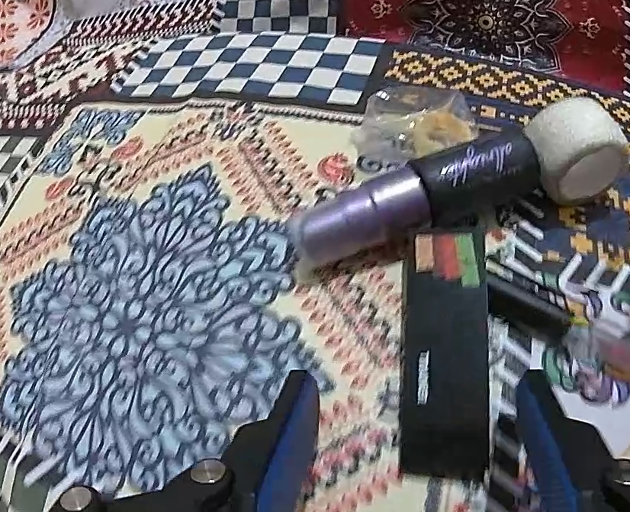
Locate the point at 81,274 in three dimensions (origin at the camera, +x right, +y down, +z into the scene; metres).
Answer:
(-0.094, 0.007, 0.170)

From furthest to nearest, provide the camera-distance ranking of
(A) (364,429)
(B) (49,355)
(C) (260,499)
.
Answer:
(B) (49,355), (A) (364,429), (C) (260,499)

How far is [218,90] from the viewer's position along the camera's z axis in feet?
0.721

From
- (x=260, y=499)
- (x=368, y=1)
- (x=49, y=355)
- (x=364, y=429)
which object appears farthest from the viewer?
(x=368, y=1)

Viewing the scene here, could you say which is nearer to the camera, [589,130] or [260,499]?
[260,499]

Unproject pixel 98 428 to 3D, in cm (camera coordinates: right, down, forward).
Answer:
(-7.3, 5.4, 13.5)

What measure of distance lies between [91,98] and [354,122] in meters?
0.162

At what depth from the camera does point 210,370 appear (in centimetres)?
14.2

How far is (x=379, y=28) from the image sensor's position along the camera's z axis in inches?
11.95

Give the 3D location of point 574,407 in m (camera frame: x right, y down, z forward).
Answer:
(0.076, 0.046, 0.120)

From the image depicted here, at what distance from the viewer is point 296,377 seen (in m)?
0.117

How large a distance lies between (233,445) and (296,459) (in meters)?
0.016

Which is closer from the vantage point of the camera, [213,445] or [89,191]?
[213,445]

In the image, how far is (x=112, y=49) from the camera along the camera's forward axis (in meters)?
0.272

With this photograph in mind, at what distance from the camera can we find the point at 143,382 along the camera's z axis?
5.60 inches

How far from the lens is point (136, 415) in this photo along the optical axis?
0.136 m

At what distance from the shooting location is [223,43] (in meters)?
0.247

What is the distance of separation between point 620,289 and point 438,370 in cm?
7.6

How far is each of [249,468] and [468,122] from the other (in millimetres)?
162

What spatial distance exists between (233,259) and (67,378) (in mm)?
75

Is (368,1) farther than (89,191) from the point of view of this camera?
Yes

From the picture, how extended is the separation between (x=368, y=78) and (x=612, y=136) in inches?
4.63

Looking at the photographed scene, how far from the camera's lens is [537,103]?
7.64 inches
